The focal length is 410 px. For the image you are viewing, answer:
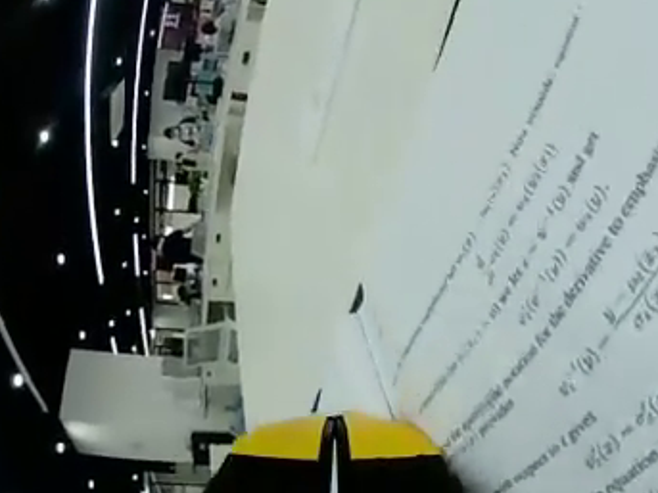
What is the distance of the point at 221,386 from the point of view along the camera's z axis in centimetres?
330.0

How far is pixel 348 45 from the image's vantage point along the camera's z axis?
209 millimetres

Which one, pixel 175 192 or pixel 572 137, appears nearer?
pixel 572 137

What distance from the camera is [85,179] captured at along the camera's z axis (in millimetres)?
4358

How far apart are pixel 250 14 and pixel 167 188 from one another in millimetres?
4087

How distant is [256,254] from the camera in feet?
1.657

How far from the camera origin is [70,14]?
3301mm

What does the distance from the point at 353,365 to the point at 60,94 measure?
4.830 m

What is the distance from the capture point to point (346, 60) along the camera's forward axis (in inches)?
8.27

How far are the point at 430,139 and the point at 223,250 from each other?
2.529 m

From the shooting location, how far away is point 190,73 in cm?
497.6

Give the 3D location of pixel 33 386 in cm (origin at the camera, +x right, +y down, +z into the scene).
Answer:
(-298.5, 143.4, 312.3)

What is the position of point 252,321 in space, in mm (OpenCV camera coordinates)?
(-99, 97, 511)

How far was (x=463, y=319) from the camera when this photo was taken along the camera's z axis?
89 millimetres

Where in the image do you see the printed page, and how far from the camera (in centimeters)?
(616, 254), 5.1 centimeters

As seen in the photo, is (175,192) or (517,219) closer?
(517,219)

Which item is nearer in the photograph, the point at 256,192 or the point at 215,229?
the point at 256,192

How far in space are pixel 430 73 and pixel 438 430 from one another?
0.358 feet
